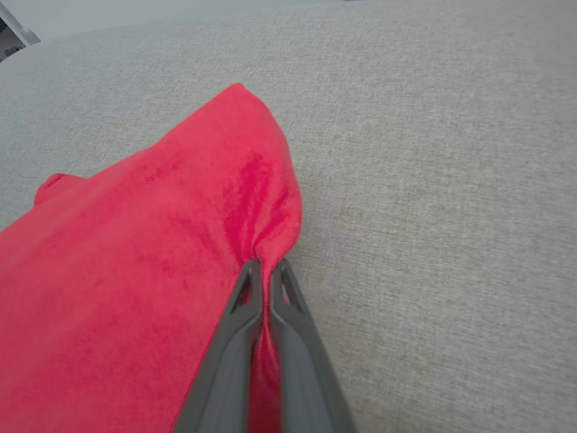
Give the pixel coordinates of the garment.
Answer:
(116,270)

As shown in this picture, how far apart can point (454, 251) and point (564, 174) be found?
0.233 feet

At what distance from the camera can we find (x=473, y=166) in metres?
0.165

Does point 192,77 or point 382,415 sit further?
point 192,77

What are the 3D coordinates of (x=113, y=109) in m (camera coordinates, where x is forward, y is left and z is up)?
(0.261, 0.165, 0.101)

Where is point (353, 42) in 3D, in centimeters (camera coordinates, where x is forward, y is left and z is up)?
(24.2, -5.2, 14.0)

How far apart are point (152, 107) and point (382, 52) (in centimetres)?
19.3

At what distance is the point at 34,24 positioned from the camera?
29.62 inches

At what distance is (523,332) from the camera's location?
127 millimetres

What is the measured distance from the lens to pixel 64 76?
0.332 m

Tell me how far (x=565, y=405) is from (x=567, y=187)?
98mm

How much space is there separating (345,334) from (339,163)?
0.311 ft

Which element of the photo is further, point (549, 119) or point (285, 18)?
point (285, 18)

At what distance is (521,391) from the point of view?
11.9cm

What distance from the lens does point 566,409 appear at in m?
0.114

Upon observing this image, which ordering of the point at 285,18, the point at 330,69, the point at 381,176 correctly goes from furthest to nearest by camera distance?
the point at 285,18, the point at 330,69, the point at 381,176

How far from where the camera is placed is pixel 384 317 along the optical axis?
5.42 inches

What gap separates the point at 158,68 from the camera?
0.930 ft
